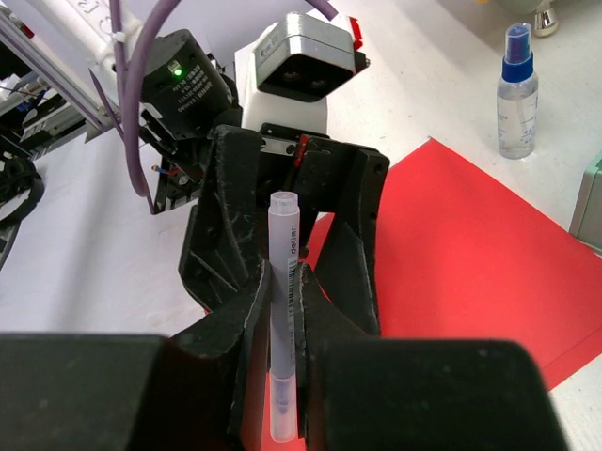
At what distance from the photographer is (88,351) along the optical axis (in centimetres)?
3.3

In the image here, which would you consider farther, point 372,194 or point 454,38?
point 454,38

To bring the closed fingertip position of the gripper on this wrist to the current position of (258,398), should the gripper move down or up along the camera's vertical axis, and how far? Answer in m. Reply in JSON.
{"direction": "down", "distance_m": 0.030}

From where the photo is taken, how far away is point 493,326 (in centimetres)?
28.7

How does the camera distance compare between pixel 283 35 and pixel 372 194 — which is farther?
pixel 372 194

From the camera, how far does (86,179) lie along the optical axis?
764mm

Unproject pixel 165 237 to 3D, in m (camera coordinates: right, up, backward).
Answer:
(-0.199, -0.009, -0.536)

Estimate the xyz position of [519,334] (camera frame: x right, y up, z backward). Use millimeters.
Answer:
(166, -78, -278)

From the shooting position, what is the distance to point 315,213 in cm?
25.5

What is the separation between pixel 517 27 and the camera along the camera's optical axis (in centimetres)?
28.0

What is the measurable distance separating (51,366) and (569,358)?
32.1 centimetres

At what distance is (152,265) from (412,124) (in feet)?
1.286

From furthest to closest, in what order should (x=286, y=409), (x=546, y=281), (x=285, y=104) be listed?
1. (x=546, y=281)
2. (x=285, y=104)
3. (x=286, y=409)

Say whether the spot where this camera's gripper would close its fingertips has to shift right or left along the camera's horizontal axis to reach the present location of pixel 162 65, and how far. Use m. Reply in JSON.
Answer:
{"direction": "left", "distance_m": 0.079}

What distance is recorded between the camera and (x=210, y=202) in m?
0.200

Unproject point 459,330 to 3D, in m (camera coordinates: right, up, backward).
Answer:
(0.127, -0.080, -0.295)

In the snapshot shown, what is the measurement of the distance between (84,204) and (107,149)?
0.160m

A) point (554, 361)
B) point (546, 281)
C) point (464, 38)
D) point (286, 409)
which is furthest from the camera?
point (464, 38)

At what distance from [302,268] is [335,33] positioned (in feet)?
0.413

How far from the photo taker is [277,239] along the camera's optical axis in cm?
13.4

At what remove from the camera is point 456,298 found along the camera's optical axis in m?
0.308

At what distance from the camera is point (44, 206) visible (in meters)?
0.778

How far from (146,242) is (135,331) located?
0.478ft

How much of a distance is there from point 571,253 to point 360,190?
192 mm

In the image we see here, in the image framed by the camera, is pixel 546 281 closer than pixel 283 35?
No

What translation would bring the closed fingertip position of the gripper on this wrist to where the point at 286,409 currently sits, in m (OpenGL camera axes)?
(-0.001, -0.066, -0.019)

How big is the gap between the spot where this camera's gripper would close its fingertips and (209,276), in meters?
0.083
